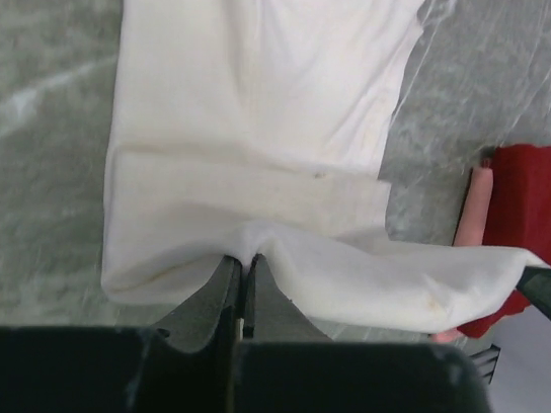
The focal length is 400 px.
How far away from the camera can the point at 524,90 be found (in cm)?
52.6

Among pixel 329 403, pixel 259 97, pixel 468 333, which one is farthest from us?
pixel 468 333

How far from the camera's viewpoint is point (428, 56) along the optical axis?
1.265ft

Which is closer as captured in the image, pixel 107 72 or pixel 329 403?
pixel 329 403

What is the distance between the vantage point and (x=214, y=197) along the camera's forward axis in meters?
0.26

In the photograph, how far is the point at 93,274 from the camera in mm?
238

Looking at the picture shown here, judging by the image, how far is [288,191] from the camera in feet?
0.97

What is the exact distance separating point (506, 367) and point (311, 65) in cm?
68.4

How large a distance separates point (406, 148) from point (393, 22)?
0.393 feet

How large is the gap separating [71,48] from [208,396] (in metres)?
0.21

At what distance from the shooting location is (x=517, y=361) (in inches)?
27.06

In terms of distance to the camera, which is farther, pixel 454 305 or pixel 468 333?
pixel 468 333

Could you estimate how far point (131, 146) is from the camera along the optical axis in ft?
0.75

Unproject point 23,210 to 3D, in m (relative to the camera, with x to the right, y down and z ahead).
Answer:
(-0.135, 0.002, 0.207)

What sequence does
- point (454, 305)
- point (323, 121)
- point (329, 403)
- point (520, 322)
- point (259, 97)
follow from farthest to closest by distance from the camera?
point (520, 322)
point (323, 121)
point (259, 97)
point (454, 305)
point (329, 403)

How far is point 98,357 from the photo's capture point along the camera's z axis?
32 mm

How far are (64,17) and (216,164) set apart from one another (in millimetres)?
115

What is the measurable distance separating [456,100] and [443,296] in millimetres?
293

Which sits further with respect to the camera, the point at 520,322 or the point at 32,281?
the point at 520,322

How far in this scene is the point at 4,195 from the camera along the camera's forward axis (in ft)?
0.66

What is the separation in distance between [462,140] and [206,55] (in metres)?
0.34

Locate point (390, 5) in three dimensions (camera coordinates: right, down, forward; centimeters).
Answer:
(9.4, -16.4, 32.6)

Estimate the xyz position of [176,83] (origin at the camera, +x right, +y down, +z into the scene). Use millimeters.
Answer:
(-59, -73, 236)
